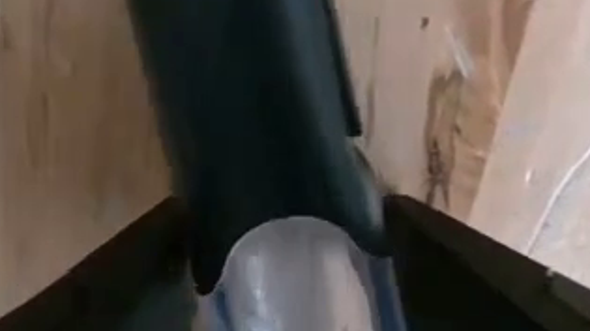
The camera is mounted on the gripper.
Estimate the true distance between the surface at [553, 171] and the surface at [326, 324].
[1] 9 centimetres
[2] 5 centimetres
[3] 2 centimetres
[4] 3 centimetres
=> [2]
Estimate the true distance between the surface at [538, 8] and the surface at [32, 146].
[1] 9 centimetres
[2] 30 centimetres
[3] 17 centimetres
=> [1]
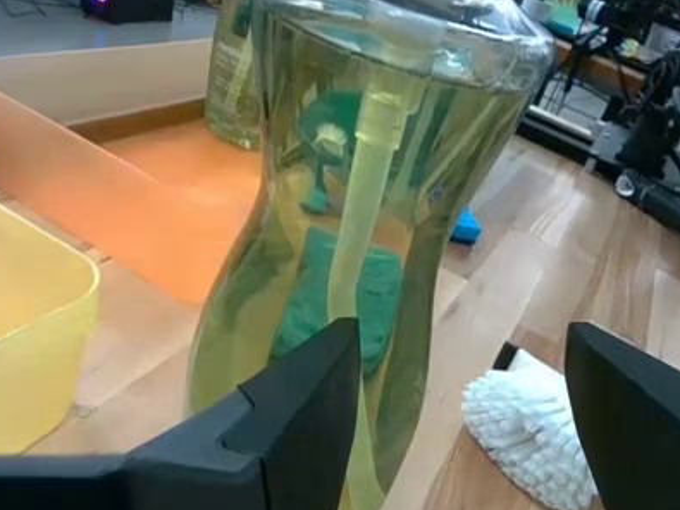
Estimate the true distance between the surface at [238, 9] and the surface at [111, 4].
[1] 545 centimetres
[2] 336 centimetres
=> [2]
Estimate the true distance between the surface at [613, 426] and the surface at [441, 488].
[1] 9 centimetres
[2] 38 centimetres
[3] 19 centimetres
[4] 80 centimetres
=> [3]
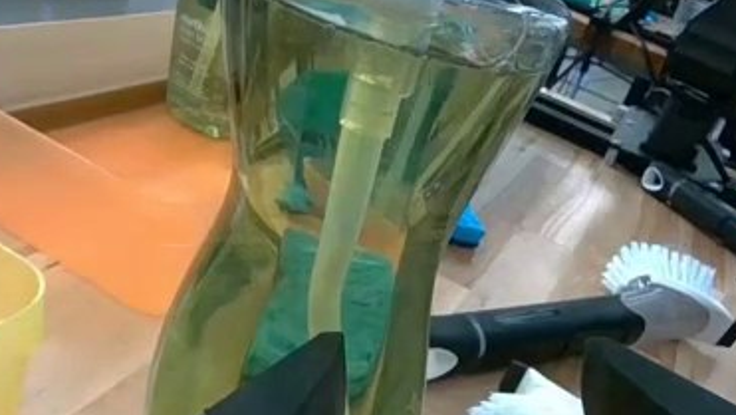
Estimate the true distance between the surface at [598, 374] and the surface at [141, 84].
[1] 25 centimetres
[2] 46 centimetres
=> [2]
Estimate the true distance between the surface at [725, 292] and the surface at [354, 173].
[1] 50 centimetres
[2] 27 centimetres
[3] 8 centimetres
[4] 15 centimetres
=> [1]
